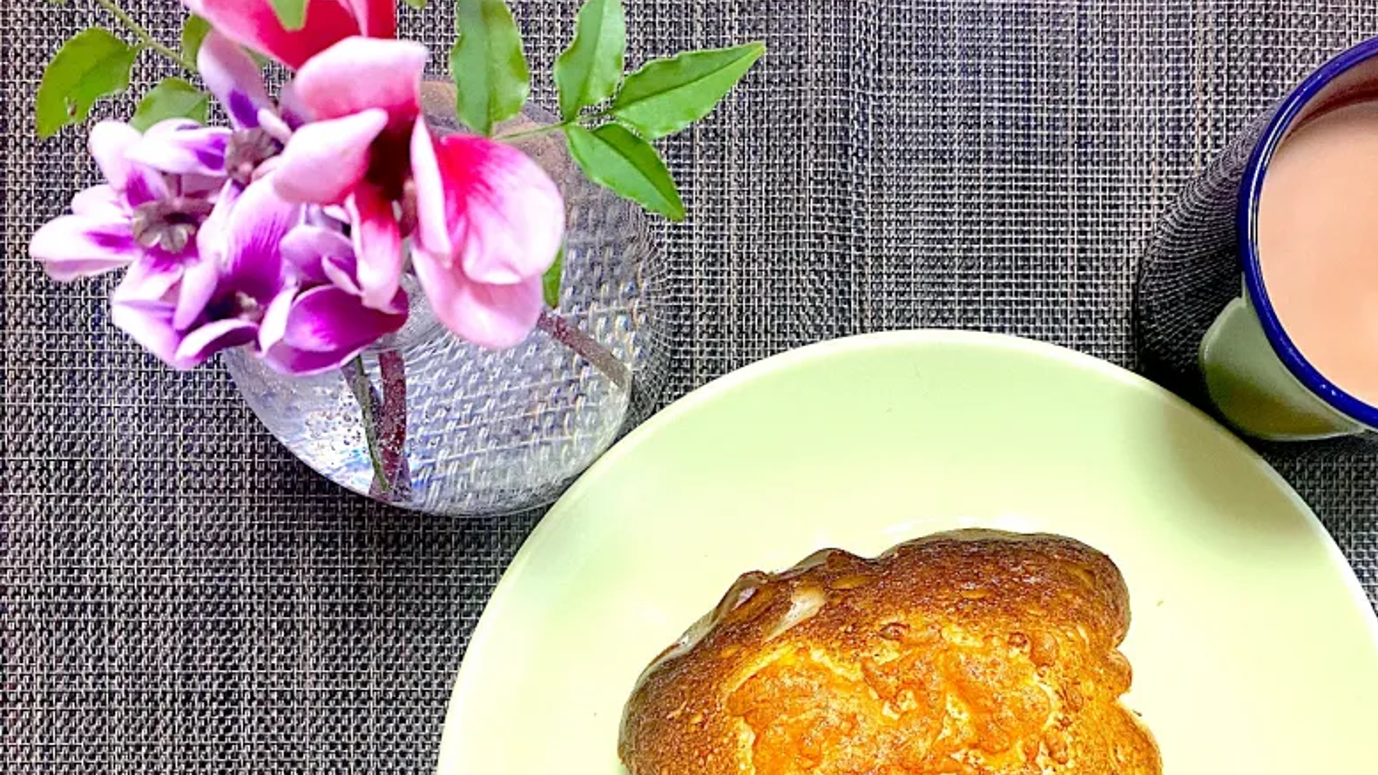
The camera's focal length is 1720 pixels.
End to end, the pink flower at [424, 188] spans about 52 mm.
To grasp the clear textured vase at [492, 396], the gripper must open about 87 mm.
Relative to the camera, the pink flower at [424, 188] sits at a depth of 256 mm.
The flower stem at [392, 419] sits 359 mm from the camera.
